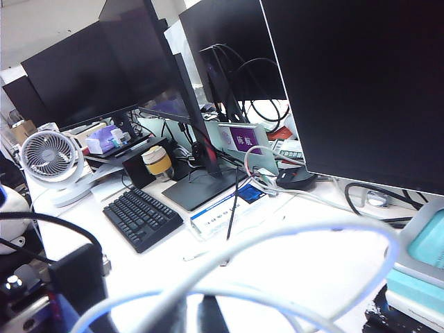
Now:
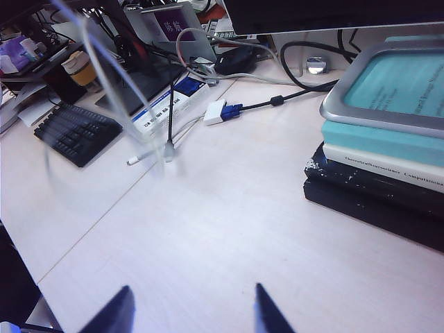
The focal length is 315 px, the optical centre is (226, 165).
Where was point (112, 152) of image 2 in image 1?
[170, 244]
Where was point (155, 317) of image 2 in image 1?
out of view
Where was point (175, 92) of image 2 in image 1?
[237, 198]
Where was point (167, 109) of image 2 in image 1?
[227, 213]
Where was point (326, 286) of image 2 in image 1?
out of view
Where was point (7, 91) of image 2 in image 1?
[86, 165]
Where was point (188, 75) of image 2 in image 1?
[249, 182]
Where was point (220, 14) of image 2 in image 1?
[286, 135]
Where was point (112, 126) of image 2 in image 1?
[175, 219]
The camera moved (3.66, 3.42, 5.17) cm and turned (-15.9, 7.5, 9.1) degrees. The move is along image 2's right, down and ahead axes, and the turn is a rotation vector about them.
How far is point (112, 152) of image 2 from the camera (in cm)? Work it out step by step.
Same point in image 1: (170, 244)
Lens distortion: small
With the camera's turn undone = (170, 244) rotated by (15.9, -7.5, -9.1) degrees = (135, 167)
Shift in x = 135 - 112 = 23 px
Pixels from centre = 135 - 226 = -91 px
Depth = (focal length · move right - pixels from centre · move ahead) / shift = (315 · 3.66 - (-91) · 5.17) / 23 = (1152.9 - (-470.47)) / 23 = 1623.37 / 23 = 70.6 cm
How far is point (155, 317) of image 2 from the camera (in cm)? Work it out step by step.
Same point in image 1: out of view, so can't triangulate
Depth by eye ≈ 38.5 cm
